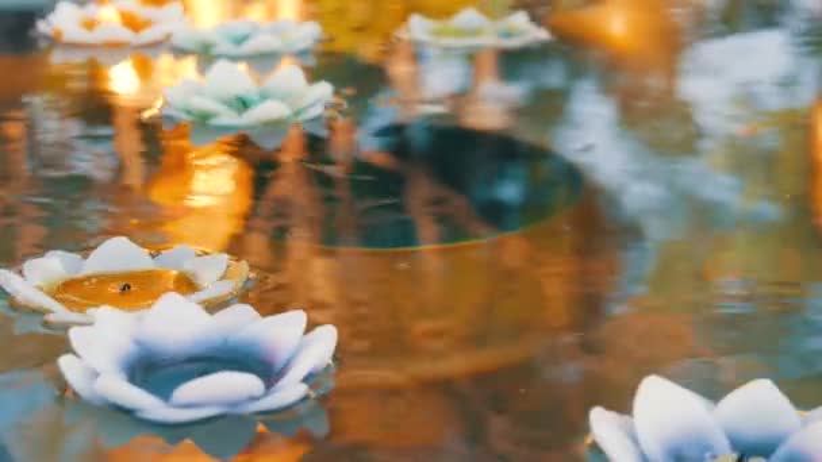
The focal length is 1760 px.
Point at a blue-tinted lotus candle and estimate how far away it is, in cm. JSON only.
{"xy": [196, 361], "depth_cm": 60.5}
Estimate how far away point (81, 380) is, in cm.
58.4
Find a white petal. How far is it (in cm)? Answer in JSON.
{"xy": [218, 389], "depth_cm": 56.8}
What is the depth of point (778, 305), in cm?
66.5
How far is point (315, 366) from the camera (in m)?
0.596
